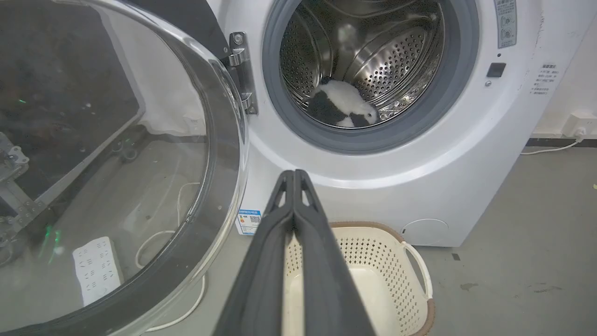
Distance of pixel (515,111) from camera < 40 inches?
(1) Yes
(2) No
1
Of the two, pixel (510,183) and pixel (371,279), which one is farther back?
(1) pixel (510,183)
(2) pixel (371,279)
1
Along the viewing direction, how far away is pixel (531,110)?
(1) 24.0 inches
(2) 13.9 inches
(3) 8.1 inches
2
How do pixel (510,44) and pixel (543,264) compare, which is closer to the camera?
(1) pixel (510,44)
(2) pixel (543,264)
1
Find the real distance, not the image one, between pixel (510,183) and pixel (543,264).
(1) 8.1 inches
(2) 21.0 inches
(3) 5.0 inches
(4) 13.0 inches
4
